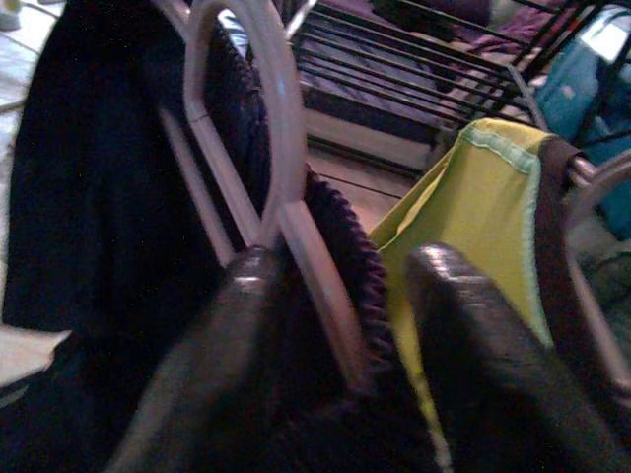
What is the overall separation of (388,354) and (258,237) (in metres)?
0.050

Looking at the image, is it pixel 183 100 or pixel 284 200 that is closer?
pixel 284 200

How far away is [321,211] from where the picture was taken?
0.355 feet

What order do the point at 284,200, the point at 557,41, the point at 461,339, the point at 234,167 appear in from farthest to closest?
the point at 557,41 → the point at 234,167 → the point at 284,200 → the point at 461,339

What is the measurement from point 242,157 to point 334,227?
0.053 meters

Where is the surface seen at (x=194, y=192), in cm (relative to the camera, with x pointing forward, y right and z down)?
(16.6, -5.0, -1.6)

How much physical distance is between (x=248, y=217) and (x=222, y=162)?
0.027 m

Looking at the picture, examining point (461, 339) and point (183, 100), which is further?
point (183, 100)

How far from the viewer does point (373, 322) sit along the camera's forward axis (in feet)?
0.276

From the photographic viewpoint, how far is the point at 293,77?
10.0 centimetres

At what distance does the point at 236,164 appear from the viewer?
0.466 feet

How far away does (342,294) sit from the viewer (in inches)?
3.51

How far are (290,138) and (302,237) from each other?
25mm

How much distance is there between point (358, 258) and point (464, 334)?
3.4 cm

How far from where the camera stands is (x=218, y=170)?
0.464 feet

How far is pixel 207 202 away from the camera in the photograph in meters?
0.160

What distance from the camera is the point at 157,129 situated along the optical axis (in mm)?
189

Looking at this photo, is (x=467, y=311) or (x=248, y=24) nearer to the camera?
(x=467, y=311)

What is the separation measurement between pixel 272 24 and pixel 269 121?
2.5 centimetres

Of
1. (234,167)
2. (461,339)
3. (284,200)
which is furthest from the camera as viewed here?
(234,167)

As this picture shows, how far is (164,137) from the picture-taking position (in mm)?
187

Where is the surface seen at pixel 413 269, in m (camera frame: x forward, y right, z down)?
(0.097, 0.024, 0.009)

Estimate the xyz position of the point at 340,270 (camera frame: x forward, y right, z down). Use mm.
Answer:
(101, 6, 10)
